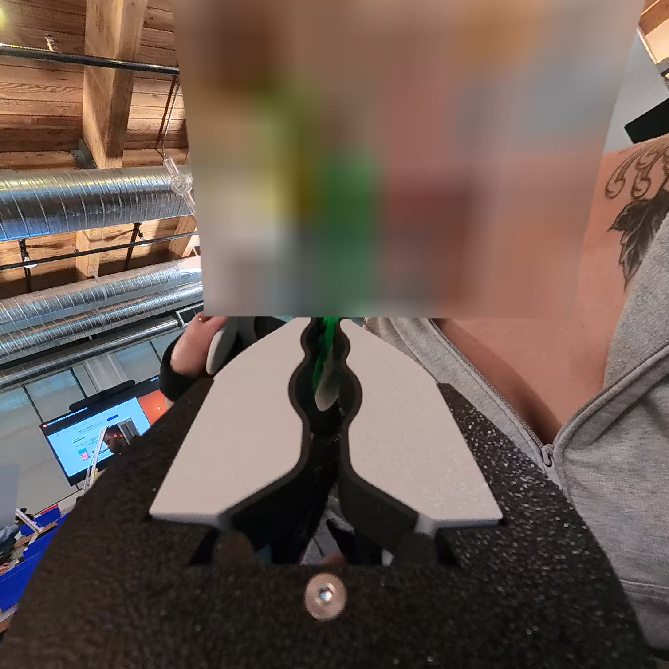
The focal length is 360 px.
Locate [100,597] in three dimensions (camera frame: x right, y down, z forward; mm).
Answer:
(-34, 39, 49)

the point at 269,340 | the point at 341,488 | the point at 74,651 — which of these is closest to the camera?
the point at 74,651

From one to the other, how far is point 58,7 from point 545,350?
3.149 m

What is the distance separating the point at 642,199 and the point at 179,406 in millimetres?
257

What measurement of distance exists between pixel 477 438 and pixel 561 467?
0.217 m

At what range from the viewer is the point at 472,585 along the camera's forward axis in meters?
0.050

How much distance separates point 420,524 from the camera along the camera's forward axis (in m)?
0.062

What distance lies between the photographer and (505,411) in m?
0.273

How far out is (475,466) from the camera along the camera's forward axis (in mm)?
72

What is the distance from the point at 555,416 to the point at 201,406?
0.258m

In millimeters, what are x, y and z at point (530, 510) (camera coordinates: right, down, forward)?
(35, 32, 65)

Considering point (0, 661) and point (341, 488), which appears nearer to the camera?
point (0, 661)

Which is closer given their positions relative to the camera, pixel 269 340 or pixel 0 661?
pixel 0 661

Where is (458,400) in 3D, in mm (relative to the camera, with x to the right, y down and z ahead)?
(31, 17, 90)

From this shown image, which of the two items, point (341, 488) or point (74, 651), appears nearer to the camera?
point (74, 651)

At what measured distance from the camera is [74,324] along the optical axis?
4.603 meters

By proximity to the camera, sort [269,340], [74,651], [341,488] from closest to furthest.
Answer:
[74,651]
[341,488]
[269,340]

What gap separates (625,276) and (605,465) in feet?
0.381

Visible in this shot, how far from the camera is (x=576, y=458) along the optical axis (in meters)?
0.237

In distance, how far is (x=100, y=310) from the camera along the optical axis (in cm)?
478.5

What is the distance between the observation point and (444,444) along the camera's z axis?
7.7 cm

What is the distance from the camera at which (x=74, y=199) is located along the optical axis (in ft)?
7.664

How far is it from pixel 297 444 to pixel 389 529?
0.024m
